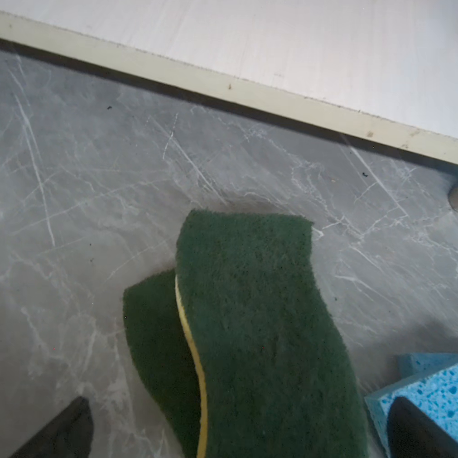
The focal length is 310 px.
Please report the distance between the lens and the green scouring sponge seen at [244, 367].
12.5 cm
